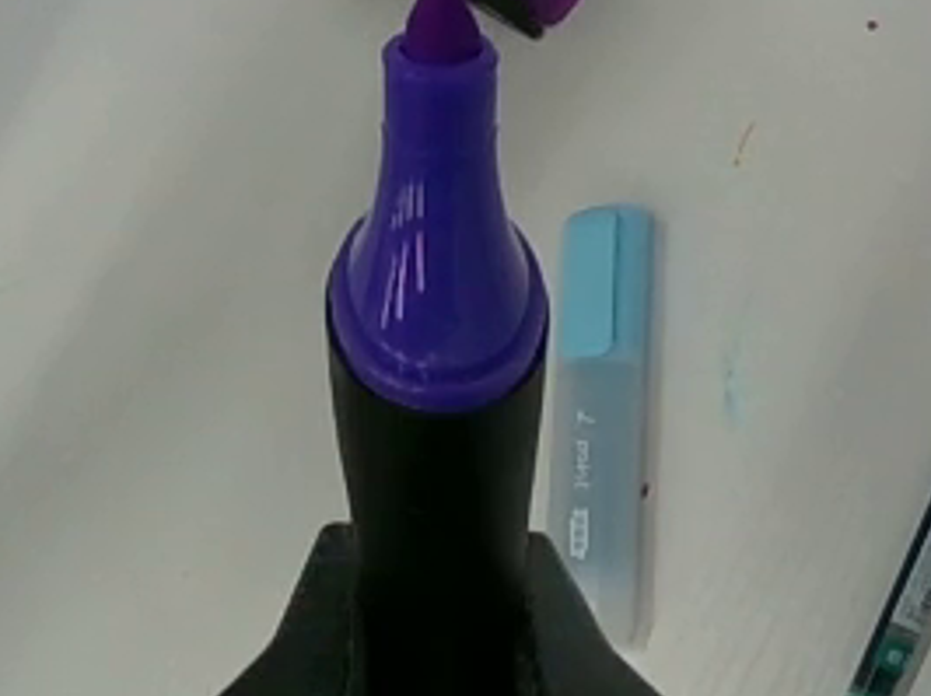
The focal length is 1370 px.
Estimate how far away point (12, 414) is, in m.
0.474
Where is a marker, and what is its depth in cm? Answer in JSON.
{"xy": [439, 309], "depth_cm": 9.7}
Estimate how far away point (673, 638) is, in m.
0.335
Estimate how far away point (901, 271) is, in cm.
33.7
